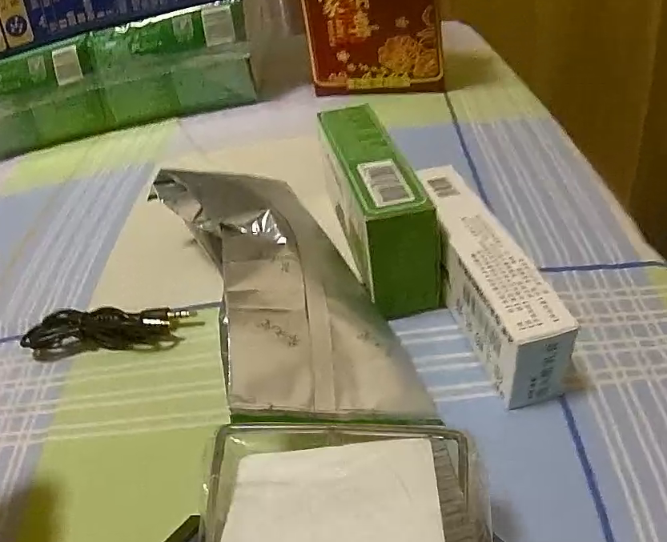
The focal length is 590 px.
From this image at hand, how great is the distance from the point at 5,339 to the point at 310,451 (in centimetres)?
24.0

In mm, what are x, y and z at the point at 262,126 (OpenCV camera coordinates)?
(-54, -114, 455)

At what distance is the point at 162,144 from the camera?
17.93 inches

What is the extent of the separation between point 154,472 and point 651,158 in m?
0.79

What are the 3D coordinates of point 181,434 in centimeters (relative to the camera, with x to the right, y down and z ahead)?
(-6.3, 6.5, 23.3)

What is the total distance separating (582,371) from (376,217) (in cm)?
10.8

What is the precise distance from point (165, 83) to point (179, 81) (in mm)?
13

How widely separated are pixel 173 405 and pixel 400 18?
0.33 meters

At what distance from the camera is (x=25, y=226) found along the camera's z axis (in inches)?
15.46

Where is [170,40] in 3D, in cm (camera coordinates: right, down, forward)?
(-12.8, -19.0, 44.8)

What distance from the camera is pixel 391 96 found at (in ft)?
1.56

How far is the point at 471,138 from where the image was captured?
1.331 feet

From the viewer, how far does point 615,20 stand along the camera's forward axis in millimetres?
643

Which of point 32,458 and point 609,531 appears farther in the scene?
point 32,458

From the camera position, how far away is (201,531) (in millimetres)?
121

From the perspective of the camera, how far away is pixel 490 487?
199 mm

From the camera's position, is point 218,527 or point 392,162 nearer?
point 218,527

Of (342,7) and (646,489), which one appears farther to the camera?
(342,7)

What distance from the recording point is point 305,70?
547 mm

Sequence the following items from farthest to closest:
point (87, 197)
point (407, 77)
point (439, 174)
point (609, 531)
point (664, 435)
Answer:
point (407, 77), point (87, 197), point (439, 174), point (664, 435), point (609, 531)

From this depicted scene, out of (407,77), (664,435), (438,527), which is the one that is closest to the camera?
(438,527)

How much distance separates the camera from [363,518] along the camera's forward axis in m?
0.12

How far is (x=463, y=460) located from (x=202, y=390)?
0.497 feet
